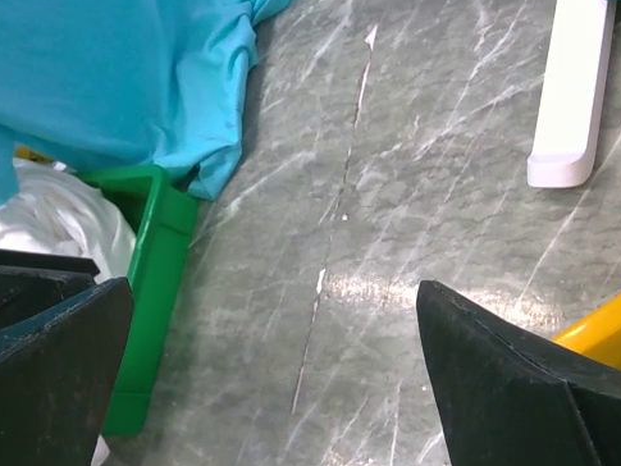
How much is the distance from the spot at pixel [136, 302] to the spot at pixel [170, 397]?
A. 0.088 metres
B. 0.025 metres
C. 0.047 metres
A
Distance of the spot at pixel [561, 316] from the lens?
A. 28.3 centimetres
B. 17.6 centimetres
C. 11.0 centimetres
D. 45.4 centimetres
A
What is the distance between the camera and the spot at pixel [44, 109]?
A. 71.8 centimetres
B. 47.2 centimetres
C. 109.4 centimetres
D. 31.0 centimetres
B
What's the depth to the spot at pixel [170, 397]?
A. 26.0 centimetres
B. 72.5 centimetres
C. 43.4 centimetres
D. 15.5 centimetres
C
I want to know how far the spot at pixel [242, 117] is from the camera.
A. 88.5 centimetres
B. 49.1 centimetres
B
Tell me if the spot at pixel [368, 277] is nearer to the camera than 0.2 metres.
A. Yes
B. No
B
